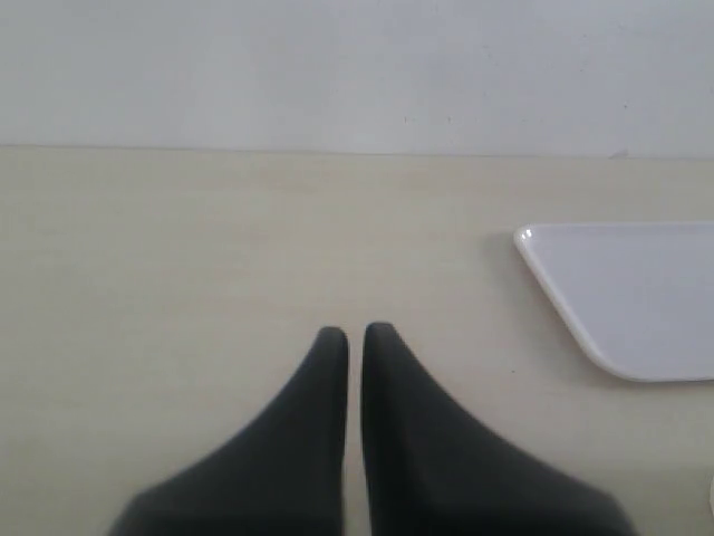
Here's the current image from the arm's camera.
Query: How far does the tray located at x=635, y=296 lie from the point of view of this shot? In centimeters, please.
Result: around 44.0 centimeters
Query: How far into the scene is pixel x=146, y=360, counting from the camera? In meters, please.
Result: around 0.367 meters
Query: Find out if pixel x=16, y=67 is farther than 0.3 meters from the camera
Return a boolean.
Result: true
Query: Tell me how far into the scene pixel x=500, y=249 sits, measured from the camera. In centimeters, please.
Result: around 49.7 centimeters
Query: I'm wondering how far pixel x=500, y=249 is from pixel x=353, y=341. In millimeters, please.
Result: around 183 millimeters
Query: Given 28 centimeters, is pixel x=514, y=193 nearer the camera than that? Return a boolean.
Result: false
